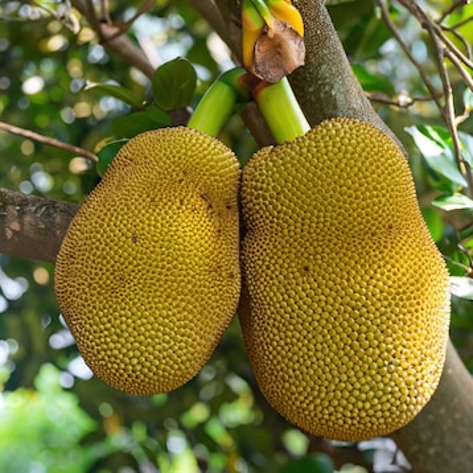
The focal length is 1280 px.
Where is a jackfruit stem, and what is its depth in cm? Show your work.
Pixel: (219, 102)
Opposite edges: (198, 130), (245, 70)
Span in pixels = √((245 - 198)² + (130 - 70)²) = 76 px
Physical span ≈ 9.4 cm
Depth = focal length · physical span / span in pixels = 1280 · 9.4 / 76 = 158.3 cm
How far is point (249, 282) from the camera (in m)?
1.494
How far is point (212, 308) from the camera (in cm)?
144.9
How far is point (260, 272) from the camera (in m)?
1.480
